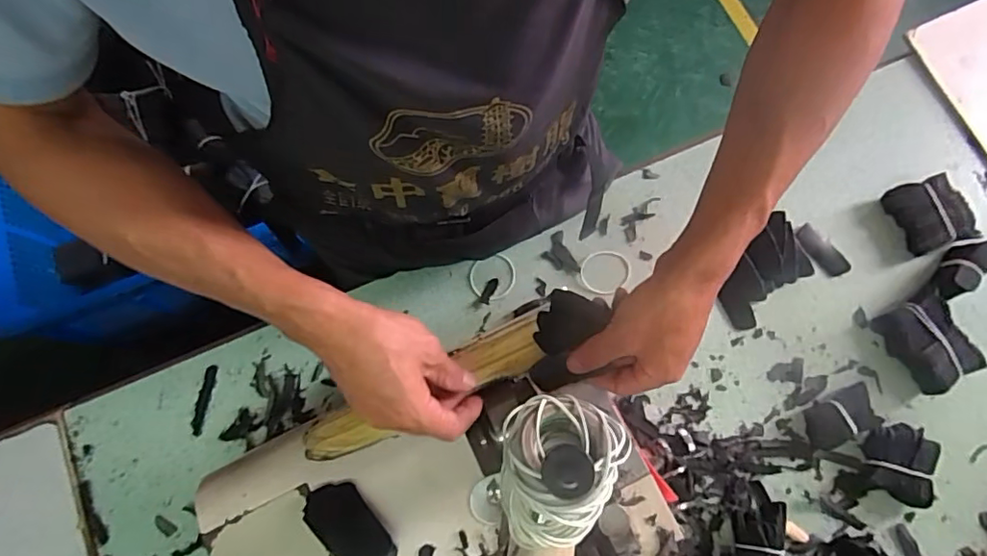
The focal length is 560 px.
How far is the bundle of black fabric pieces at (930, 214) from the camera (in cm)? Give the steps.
Opposite edges: (880, 197), (980, 237)
Physical size ≈ 11.7 cm
Size in the image = √((980 - 880)² + (237 - 197)²) = 108 px
Depth = focal length × physical size / size in the image = 560 × 11.7 / 108 = 60.7 cm
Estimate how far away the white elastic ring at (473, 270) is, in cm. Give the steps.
Opposite edges: (467, 276), (516, 276)
Physical size ≈ 5.5 cm
Size in the image = 516 - 467 = 49 px
Depth = focal length × physical size / size in the image = 560 × 5.5 / 49 = 62.9 cm
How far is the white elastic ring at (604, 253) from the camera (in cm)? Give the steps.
Opposite edges: (578, 274), (631, 274)
Physical size ≈ 5.9 cm
Size in the image = 631 - 578 = 53 px
Depth = focal length × physical size / size in the image = 560 × 5.9 / 53 = 62.3 cm
